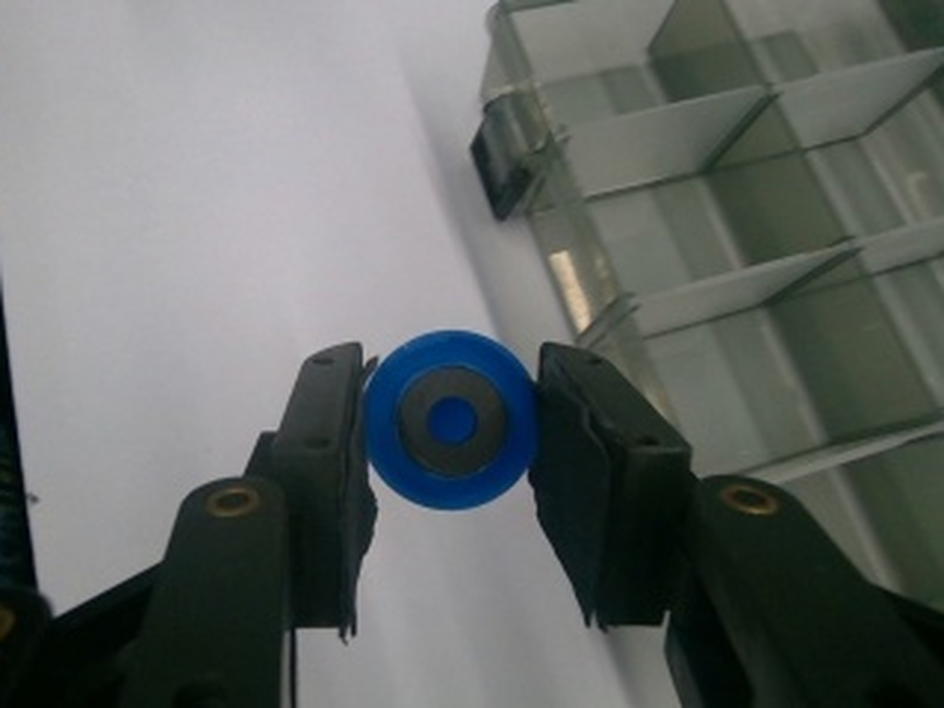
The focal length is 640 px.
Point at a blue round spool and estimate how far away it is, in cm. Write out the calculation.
Position in the image: (441, 349)
Edges: (451, 331), (451, 508)
Size in pixels = 508 - 331 = 177 px
True size ≈ 2.4 cm
Distance from the camera = focal length · true size / size in pixels = 640 · 2.4 / 177 = 8.7 cm
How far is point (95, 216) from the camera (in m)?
0.197
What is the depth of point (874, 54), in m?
0.234
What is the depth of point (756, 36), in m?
0.234
